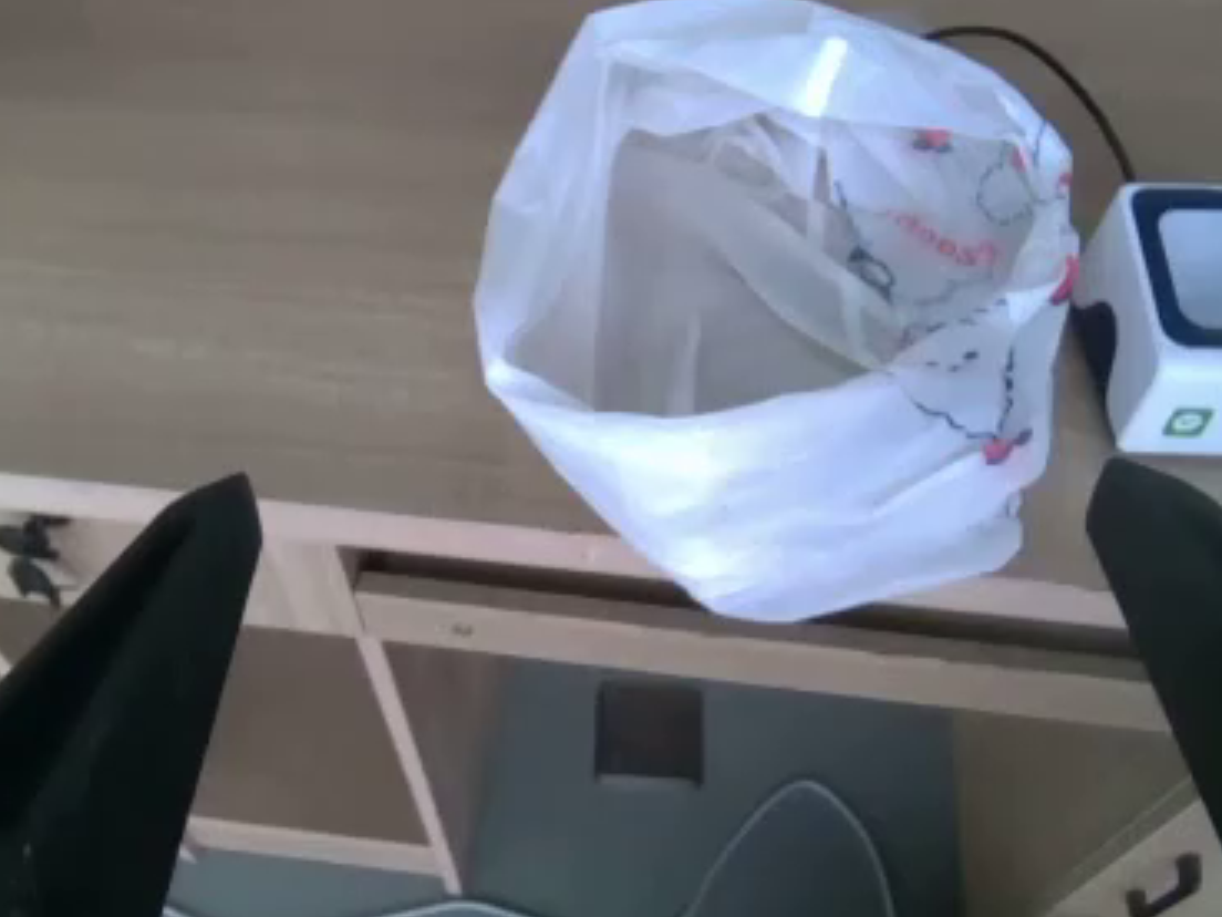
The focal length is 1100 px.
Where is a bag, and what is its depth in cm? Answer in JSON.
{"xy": [785, 267], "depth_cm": 54.3}
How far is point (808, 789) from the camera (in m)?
1.141
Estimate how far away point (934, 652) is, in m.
0.548
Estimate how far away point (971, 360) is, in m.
0.449
